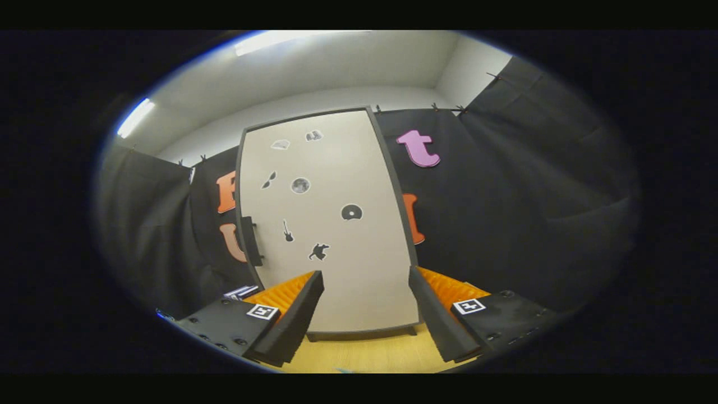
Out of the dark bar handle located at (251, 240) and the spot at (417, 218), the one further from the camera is the spot at (417, 218).
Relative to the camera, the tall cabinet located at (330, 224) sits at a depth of 16 inches.
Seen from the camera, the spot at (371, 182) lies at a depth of 17 inches.
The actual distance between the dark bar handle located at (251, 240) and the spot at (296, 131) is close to 14 inches.
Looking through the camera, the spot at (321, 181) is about 17 inches away.
